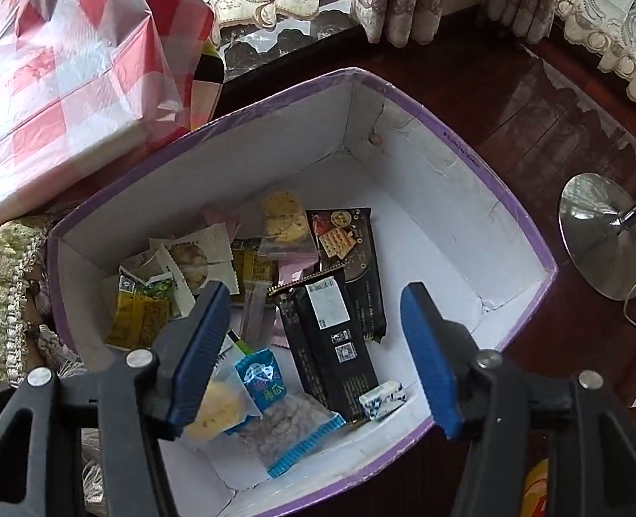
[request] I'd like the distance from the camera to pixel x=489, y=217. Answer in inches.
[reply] 10.4
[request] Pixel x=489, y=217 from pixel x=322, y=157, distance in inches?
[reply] 7.4
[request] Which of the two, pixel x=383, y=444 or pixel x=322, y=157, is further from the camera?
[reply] pixel x=322, y=157
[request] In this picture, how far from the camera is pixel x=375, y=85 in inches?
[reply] 11.0
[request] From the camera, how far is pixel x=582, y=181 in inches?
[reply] 36.1
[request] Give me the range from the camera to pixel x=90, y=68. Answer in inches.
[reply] 9.7
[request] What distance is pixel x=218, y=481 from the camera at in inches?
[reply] 10.1
